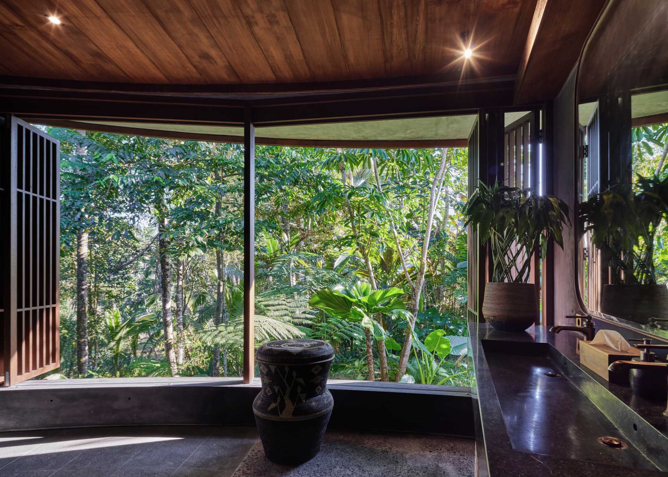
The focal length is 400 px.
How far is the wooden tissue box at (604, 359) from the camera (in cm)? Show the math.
Edge pixels: (579, 349), (638, 357)
Actual size ≈ 15.6 cm
Size in pixels = √((638 − 579)² + (357 − 349)²) = 60 px
Depth = focal length × actual size / size in pixels = 400 × 15.6 / 60 = 104.0 cm
